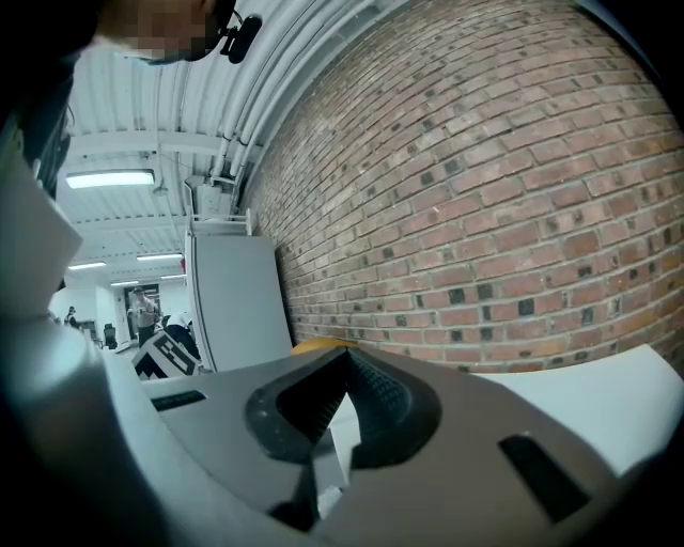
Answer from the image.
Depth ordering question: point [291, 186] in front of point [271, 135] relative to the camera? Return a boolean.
True

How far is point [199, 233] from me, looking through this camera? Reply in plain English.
Point [199, 233] sits 50.2 inches from the camera.

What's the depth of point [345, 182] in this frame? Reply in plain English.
Point [345, 182] appears at a camera distance of 25.0 inches.

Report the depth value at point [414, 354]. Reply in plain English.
The estimated depth of point [414, 354] from the camera is 19.3 inches.

